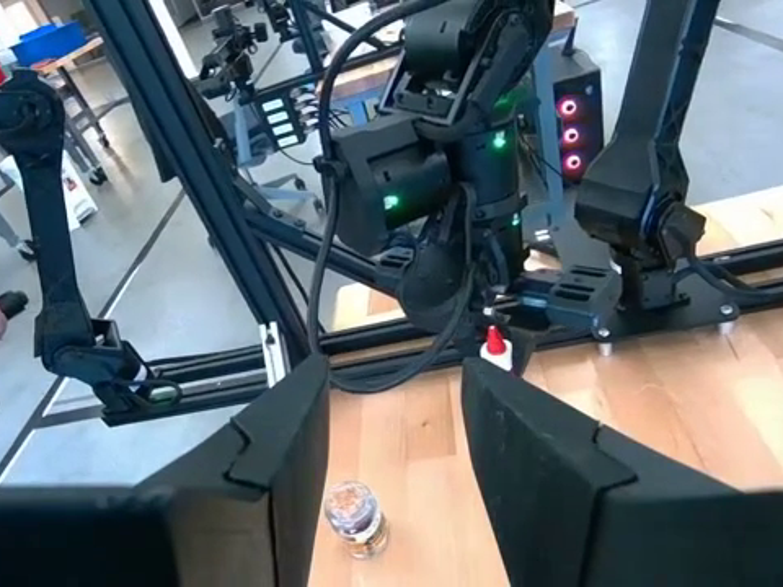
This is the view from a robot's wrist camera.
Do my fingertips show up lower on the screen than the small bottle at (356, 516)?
no

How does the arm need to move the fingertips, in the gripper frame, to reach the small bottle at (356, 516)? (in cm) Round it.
left: 1 centimeter, down: 25 centimeters and forward: 23 centimeters

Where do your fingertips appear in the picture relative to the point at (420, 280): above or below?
below

